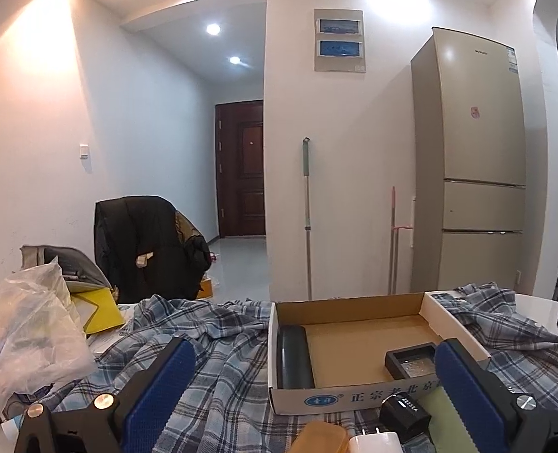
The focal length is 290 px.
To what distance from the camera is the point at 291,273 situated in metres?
1.869

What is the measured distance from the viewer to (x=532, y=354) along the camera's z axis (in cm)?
25.0

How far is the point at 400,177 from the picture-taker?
1685 millimetres

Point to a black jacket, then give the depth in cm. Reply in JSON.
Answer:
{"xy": [146, 244], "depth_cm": 140.6}

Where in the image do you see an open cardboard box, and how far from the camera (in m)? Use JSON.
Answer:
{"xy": [348, 310], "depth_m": 0.410}

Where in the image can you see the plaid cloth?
(222, 362)

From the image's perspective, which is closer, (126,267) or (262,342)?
(262,342)

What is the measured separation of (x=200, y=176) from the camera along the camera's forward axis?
3961mm

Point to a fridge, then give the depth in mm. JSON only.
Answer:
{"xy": [471, 150], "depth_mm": 1148}

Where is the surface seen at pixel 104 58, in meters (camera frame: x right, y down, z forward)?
(-1.410, -1.350, 1.685)

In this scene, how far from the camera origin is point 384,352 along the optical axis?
0.329 meters

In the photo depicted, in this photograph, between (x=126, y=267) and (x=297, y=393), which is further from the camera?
(x=126, y=267)

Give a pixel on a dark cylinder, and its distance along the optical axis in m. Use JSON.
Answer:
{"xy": [294, 357], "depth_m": 0.318}

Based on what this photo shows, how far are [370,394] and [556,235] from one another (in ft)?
6.191

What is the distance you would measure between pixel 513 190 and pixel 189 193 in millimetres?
3403

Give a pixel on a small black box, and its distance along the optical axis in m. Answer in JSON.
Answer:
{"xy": [405, 413], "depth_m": 0.195}

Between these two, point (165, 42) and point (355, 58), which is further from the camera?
point (165, 42)

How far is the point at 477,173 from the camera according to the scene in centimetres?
116.1

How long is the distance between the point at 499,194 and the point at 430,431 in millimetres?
1423

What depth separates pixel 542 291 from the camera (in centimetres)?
125.3

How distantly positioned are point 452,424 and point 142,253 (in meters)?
1.502

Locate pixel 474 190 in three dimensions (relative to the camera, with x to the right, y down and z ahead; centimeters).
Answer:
(94.4, -20.3, 117.9)

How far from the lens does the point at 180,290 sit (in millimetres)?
1453
